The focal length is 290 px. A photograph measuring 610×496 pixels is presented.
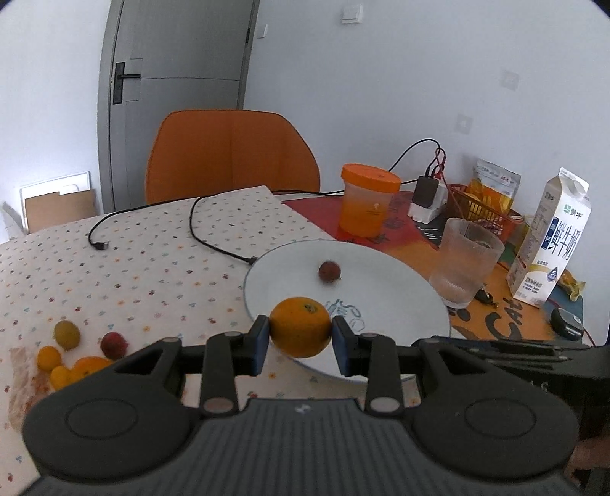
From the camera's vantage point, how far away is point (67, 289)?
236 millimetres

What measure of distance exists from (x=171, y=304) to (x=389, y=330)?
8.57 inches

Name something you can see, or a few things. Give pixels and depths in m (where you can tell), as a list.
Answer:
- orange chair (229, 153): 0.685 m
- small dark red fruit (329, 271): 0.312 m
- orange-lidded jar (368, 198): 0.427 m
- black cable (222, 250)
- milk carton (551, 240)
- ribbed glass (467, 263)

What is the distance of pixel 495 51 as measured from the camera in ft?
1.538

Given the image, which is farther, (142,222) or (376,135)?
(376,135)

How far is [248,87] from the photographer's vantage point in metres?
1.439

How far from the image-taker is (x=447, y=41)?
56.4 cm

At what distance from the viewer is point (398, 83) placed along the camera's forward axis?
74.8 centimetres

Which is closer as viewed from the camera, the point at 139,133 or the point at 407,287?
the point at 407,287

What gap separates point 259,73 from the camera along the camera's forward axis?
132.3 centimetres

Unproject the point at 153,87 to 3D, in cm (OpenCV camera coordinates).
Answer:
(-78.6, -87.9, 115.0)

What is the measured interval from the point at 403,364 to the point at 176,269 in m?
0.282

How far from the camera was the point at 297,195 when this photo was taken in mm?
594

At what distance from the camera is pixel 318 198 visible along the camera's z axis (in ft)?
1.934

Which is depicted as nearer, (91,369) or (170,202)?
(91,369)

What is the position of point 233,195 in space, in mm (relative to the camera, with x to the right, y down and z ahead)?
(-129, -111, 508)

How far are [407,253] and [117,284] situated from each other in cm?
41.6

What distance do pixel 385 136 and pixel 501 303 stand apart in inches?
27.17
